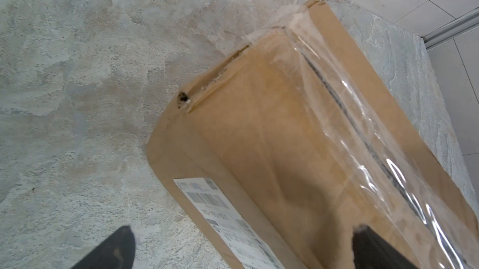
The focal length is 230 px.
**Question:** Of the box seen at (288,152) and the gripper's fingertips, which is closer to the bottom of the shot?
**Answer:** the gripper's fingertips

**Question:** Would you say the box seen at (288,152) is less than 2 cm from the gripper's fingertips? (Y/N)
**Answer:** N

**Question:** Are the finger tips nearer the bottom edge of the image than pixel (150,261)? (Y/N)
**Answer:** N

